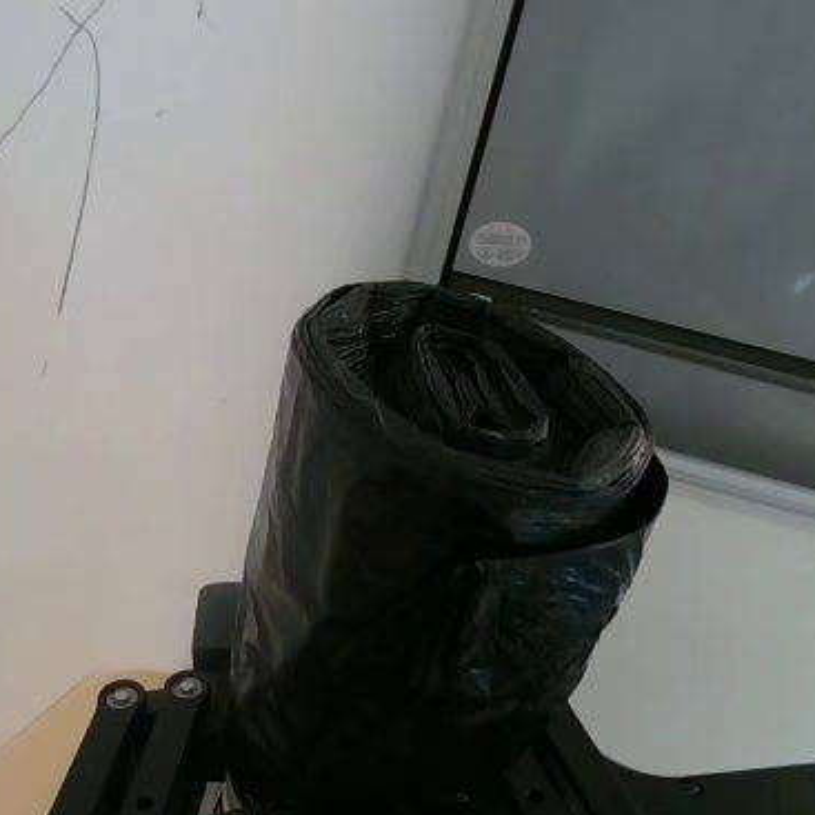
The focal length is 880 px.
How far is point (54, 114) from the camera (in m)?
0.349
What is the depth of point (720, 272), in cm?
108.6
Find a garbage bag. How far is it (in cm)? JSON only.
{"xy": [467, 483], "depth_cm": 10.4}
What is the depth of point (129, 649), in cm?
64.1
